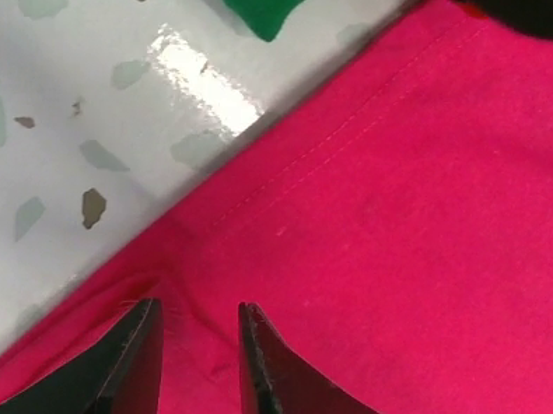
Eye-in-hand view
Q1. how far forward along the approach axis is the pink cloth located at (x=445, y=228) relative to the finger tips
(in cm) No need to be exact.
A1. 5 cm.

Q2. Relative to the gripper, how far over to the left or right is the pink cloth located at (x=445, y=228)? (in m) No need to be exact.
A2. Right by 0.09 m.

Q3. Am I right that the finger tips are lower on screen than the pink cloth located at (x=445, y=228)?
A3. Yes.

